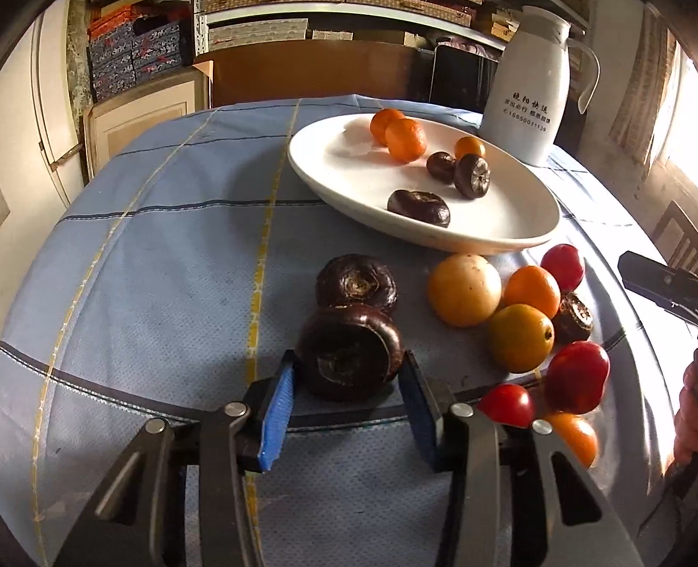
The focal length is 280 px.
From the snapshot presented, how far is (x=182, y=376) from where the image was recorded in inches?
4.56

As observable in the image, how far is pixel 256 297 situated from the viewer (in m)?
0.151

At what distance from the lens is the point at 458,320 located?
13.6 centimetres

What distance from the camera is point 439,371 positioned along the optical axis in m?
0.130

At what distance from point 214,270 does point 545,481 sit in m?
0.190

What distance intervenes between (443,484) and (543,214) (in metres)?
0.229

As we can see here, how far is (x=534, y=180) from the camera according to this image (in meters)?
0.235

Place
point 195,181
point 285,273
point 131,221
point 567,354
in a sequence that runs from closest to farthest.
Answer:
point 567,354 < point 285,273 < point 131,221 < point 195,181

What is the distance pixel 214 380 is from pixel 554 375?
0.170 meters

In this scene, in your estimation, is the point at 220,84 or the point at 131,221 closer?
the point at 131,221

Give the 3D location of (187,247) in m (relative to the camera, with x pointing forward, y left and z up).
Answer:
(0.174, 0.116, 0.027)

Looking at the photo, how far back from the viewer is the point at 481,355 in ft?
0.448

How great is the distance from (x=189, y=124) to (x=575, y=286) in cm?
57.1

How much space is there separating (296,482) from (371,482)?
32 millimetres

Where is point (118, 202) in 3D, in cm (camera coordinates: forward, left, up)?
(21.0, 24.8, 8.9)

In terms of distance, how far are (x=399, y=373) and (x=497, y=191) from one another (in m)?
0.239

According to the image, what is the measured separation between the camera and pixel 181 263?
164mm

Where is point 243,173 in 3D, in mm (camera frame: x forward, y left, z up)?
(245, 105, 110)

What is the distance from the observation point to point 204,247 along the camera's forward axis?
175mm

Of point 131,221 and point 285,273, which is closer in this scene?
point 285,273

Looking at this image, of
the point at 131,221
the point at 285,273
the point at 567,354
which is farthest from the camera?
the point at 131,221

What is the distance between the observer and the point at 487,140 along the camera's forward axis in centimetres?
39.5
